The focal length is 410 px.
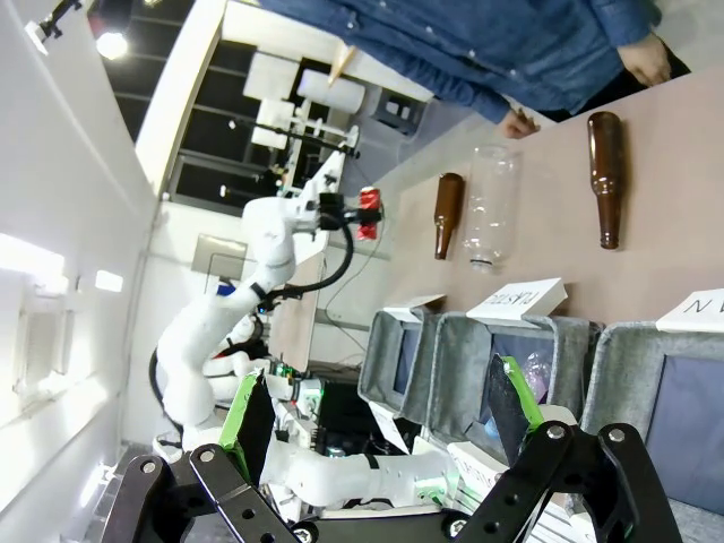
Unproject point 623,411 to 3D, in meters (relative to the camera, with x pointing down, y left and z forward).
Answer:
(0.135, -0.284, 0.355)

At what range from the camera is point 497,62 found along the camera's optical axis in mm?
570

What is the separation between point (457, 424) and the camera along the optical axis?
683mm

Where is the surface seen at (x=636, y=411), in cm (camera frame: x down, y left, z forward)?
(13.6, -29.9, 35.1)

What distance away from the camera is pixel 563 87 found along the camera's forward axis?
0.57 m

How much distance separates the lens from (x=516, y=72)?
585mm

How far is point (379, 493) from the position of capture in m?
0.79

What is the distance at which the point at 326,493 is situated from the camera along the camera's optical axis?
0.72 meters

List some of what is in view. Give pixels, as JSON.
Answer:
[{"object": "red can", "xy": [368, 203]}]

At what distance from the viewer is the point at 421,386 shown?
0.72m

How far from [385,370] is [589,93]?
0.73 metres

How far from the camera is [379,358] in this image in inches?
37.41
